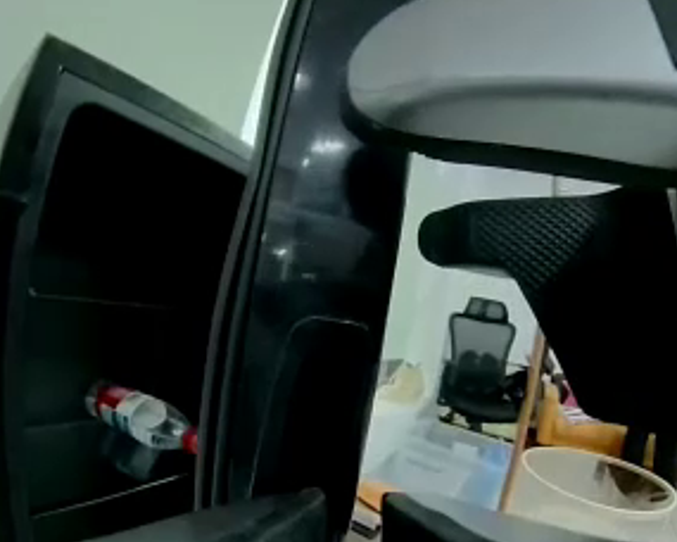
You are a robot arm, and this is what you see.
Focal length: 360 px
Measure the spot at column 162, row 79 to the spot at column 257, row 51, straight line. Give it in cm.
37.7
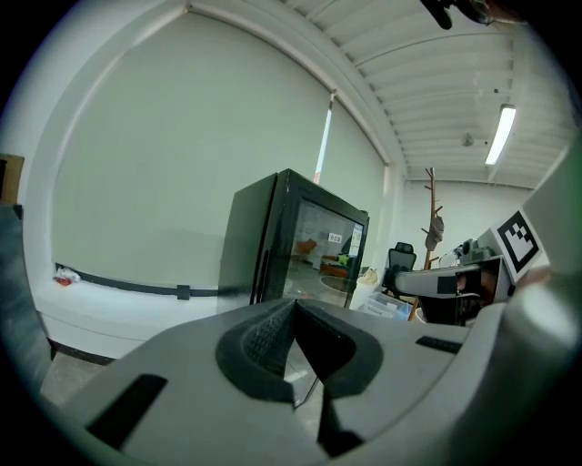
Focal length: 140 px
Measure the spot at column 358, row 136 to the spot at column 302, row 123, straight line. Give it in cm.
104.3
